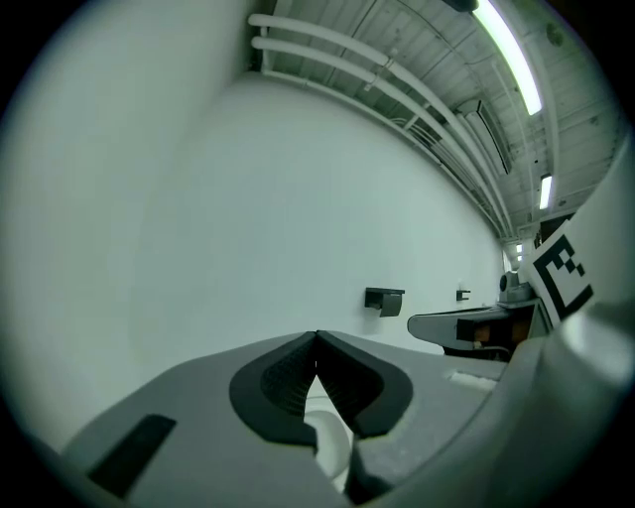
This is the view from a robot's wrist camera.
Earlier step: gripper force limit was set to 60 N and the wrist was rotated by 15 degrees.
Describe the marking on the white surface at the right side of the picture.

It is a black, blocky square marker pattern, like a fiducial tag.

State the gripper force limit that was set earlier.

60 N

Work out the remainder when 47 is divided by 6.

The remainder is 5, because 6 times 7 is 42.

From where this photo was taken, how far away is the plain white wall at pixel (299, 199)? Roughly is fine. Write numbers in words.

six hundred eighty-four millimetres

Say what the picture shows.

A fisheye view from a gripper with black fingers shows a pale wall with dark fixtures mounted on it, under a ceiling with exposed pipes and bright lights.

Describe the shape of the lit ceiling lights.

Long and narrow

